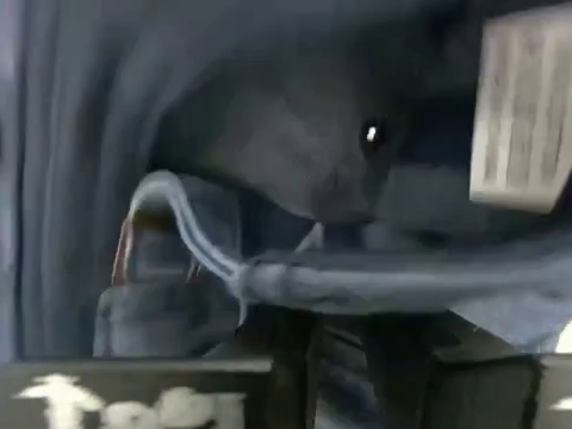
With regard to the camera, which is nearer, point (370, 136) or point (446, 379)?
point (446, 379)

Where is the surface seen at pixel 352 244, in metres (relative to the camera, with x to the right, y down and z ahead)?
(0.023, 0.010, 0.130)

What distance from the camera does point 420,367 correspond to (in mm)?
64

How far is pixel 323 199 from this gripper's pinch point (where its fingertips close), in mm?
35

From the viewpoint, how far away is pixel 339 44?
117 mm

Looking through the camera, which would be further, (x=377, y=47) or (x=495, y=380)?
(x=377, y=47)

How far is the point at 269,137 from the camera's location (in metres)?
0.129

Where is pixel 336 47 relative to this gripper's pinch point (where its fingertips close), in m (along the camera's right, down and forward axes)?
(-0.002, -0.070, 0.010)

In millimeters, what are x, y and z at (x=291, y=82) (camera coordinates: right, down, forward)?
(2, -42, 123)

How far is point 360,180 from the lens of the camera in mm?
130

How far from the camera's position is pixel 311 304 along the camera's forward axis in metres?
0.076

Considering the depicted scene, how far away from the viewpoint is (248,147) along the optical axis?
0.130 meters

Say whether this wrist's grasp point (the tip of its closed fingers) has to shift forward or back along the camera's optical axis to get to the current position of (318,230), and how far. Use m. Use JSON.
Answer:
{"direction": "forward", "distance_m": 0.026}

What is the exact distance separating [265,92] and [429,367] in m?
0.094

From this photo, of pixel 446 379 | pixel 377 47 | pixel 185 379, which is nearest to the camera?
pixel 185 379

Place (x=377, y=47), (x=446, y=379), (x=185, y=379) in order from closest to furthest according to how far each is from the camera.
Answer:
1. (x=185, y=379)
2. (x=446, y=379)
3. (x=377, y=47)

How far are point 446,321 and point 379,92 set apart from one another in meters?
0.080

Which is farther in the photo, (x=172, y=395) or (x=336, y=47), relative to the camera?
(x=336, y=47)

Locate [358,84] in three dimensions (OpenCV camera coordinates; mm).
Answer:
(23, -42, 122)

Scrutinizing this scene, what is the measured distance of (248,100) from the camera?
12.4 cm

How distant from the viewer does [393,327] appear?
0.247 feet

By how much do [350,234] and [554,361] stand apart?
9.7 cm

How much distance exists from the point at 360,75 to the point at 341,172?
3.1cm

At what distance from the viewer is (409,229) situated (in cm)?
12.4

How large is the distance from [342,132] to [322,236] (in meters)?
0.035
